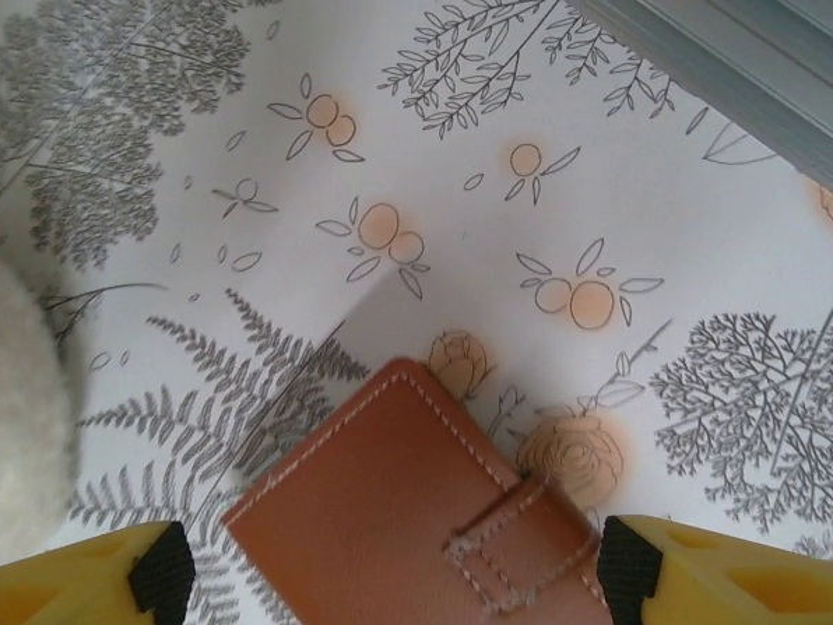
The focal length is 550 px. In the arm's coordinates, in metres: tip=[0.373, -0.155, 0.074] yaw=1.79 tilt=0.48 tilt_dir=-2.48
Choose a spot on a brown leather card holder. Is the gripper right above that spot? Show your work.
Brown leather card holder: at (415, 537)
Going straight down, the gripper lands at: (428, 483)
Error right in the picture ≈ -0.004 m
Error up in the picture ≈ -0.013 m
Picture right, in the arm's axes = (cos(yaw), sin(yaw)) = (cos(1.79), sin(1.79)) = (-0.217, 0.976)
Picture up, in the arm's axes = (-sin(yaw), cos(yaw)) = (-0.976, -0.217)
Move = error right × picture right + error up × picture up = -0.004 × (-0.217, 0.976) + (-0.013) × (-0.976, -0.217) = (0.014, -0.001) m
Target = tip + move = (0.373, -0.155) + (0.014, -0.001) = (0.387, -0.156) m
Distance to move = √(0.014² + (-0.001)²) = 0.014 m
Lined up (within 0.02 m)? 0.014 < 0.02, so yes
